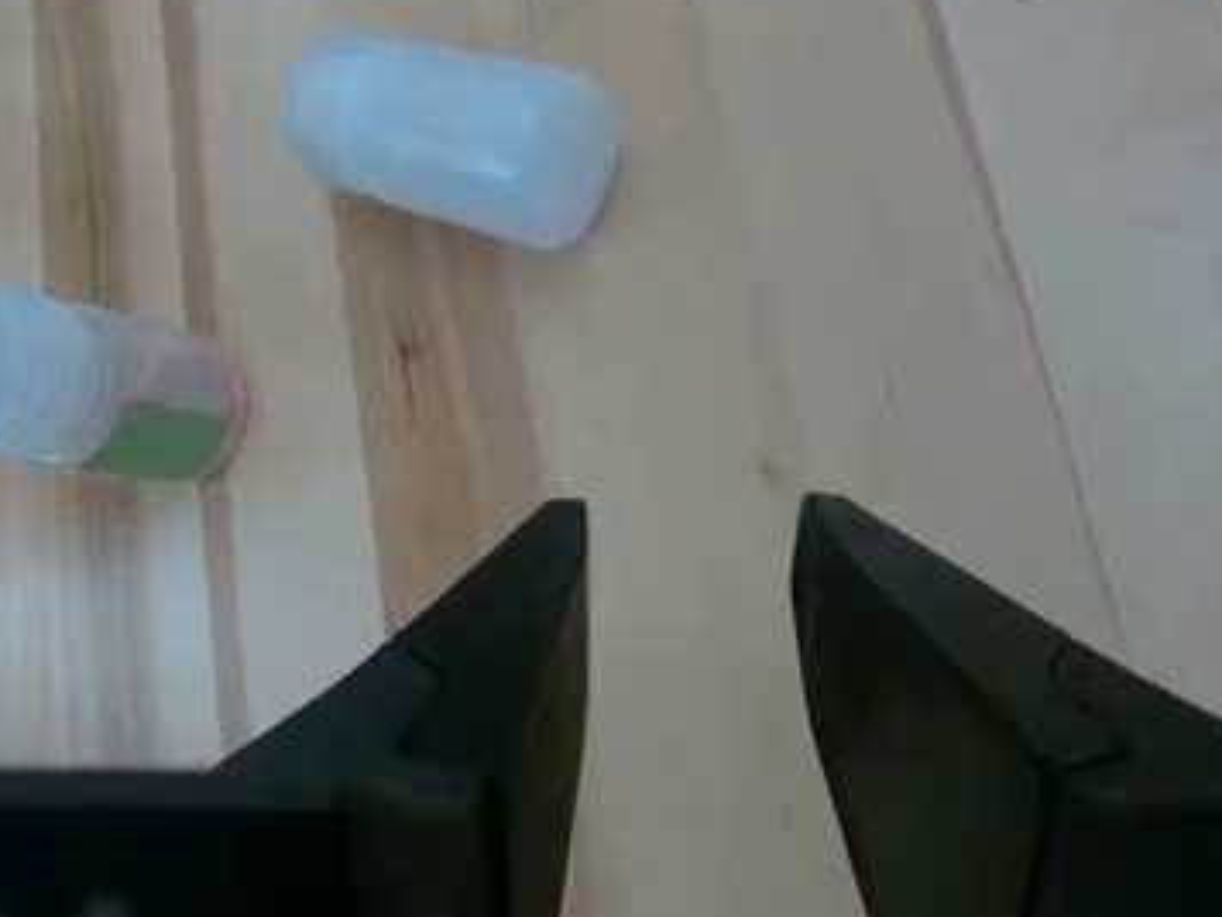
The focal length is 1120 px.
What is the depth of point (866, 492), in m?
0.193
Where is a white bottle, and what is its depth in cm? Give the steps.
Position in the image: (434, 128)
Opposite edges: (289, 93), (612, 174)
Apparent span = √((612 − 289)² + (174 − 93)²) = 333 px
True span ≈ 6.6 cm
Distance = focal length × true span / apparent span = 1120 × 6.6 / 333 = 22.2 cm
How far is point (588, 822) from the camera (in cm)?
20.1
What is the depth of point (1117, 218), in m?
0.186
